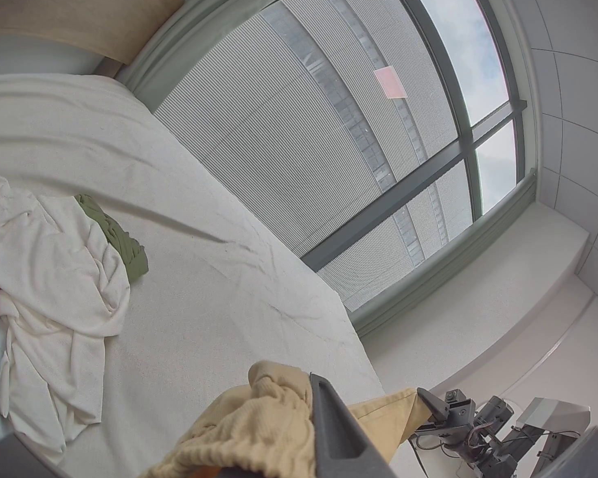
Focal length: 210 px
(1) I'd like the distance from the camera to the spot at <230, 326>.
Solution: Approximately 0.396 m
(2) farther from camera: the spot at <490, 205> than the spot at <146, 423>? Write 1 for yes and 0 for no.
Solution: 1
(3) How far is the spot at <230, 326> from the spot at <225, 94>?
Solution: Approximately 1.113 m
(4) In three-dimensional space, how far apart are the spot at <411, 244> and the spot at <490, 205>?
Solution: Approximately 1.126 m
